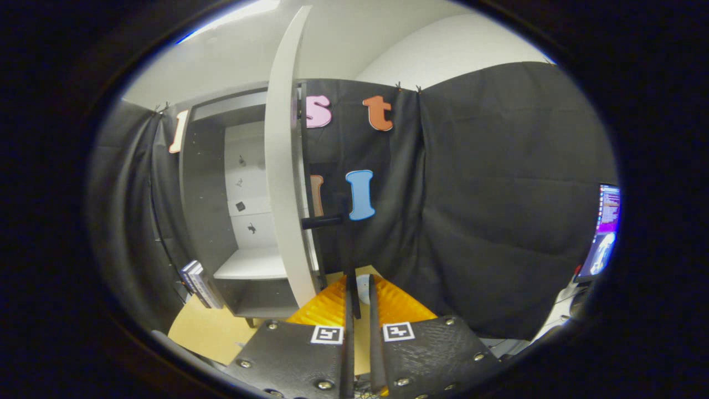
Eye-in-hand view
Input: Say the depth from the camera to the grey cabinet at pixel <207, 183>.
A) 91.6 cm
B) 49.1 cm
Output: B
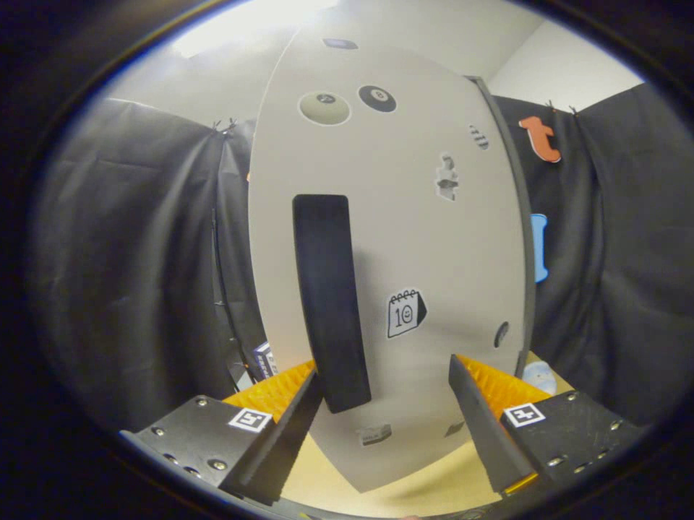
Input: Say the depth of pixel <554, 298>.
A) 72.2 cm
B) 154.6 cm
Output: A
